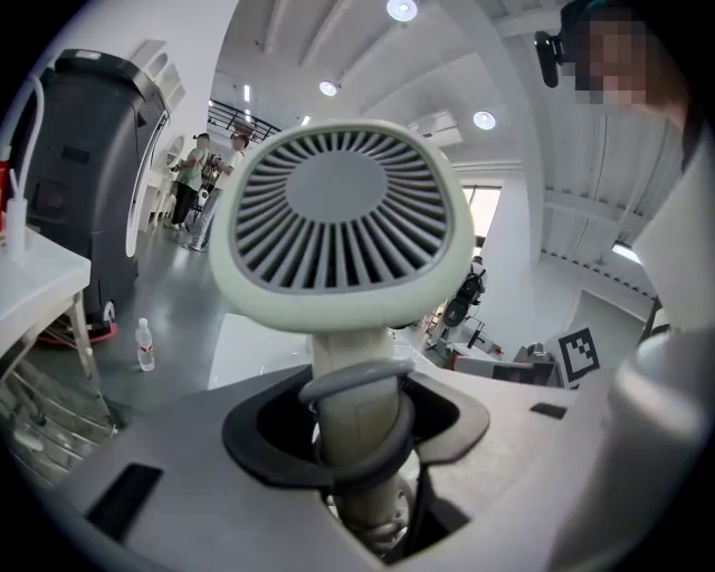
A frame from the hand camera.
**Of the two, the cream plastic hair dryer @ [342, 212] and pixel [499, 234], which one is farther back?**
pixel [499, 234]

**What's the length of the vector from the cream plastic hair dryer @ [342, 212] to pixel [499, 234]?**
464.7 cm

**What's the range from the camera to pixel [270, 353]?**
29.0 cm

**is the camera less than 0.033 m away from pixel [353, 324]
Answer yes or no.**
no

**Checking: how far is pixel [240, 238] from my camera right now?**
6.7 cm

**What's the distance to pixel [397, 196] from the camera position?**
6.8 cm

